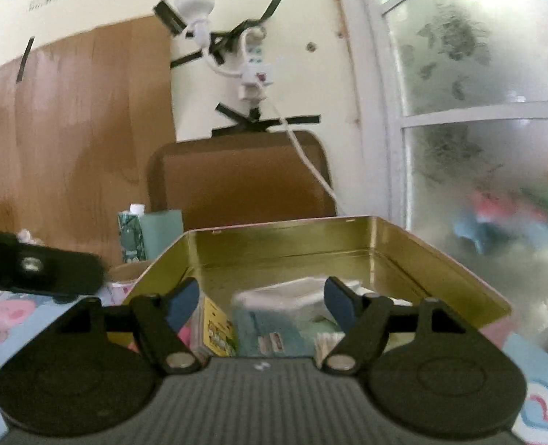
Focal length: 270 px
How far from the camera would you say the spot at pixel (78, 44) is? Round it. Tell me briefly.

Estimated at 39 cm.

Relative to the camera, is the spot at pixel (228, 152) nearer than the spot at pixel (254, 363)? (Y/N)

N

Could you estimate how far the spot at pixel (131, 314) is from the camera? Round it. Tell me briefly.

Maybe 8 cm.

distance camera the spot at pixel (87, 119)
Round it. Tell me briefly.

Depth: 44 cm.

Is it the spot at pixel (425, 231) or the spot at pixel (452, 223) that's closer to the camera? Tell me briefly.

The nearer one is the spot at pixel (452, 223).

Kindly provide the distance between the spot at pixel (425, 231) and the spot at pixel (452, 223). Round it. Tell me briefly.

approx 9 cm

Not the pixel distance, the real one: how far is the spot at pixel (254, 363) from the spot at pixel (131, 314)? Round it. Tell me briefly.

5 cm or so.

